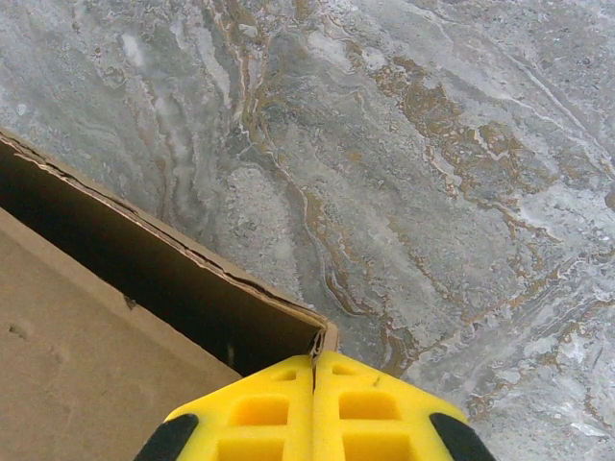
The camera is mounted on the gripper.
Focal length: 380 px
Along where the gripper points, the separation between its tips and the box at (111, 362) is 1.4 centimetres.
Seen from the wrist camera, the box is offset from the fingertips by 5.9 centimetres left.
